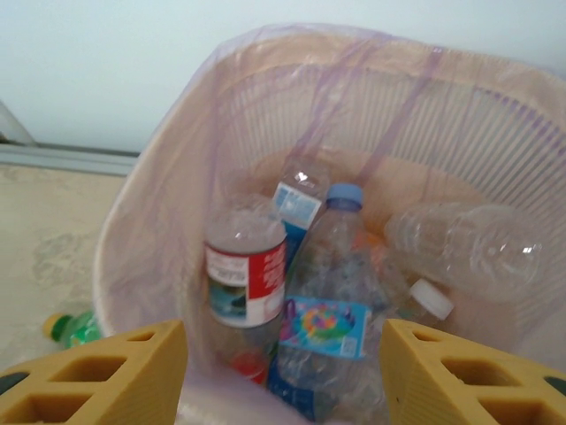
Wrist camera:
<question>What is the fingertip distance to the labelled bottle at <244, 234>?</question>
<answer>16.0cm</answer>
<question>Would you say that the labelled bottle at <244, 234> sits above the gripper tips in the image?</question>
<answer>yes</answer>
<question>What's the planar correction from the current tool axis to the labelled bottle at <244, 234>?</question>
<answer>left by 2.9cm and down by 5.6cm</answer>
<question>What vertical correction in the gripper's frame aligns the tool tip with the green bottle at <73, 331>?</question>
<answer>down by 21.8cm</answer>
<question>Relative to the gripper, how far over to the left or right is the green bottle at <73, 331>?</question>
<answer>left by 23.2cm</answer>
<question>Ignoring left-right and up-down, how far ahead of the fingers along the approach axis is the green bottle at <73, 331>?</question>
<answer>20.8cm</answer>
